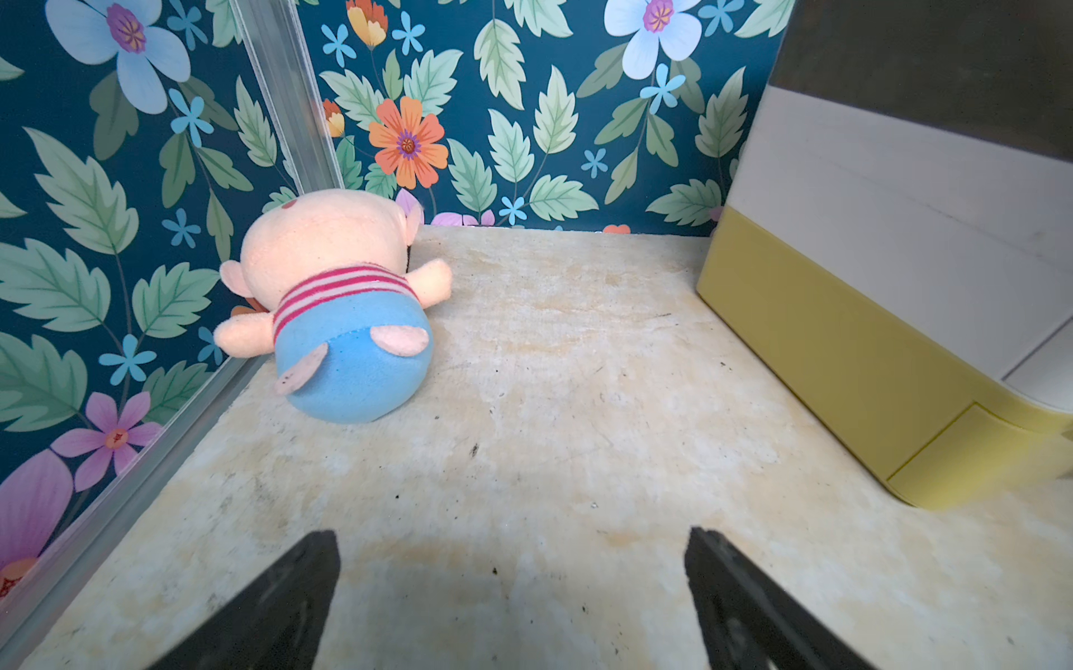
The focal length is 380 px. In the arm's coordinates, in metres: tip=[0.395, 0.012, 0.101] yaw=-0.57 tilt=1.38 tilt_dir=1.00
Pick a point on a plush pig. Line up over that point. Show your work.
Plush pig: pixel (344, 329)
Spot straight below the gripper: (519, 658)
Error right in the image ≈ -0.089 m
Error up in the image ≈ 0.109 m
Image right, in the arm's axes = (cos(yaw), sin(yaw)) = (cos(-0.57), sin(-0.57)) = (0.842, -0.540)
Image up, in the arm's axes = (-sin(yaw), cos(yaw)) = (0.540, 0.842)
Move = error right × image right + error up × image up = -0.089 × (0.842, -0.540) + 0.109 × (0.540, 0.842) = (-0.016, 0.140) m
Goal = tip + move = (0.395, 0.012) + (-0.016, 0.140) = (0.379, 0.152) m
Length of the move = √((-0.016)² + 0.140²) = 0.141 m
Already lined up (within 0.02 m)? 0.141 ≥ 0.02, so no
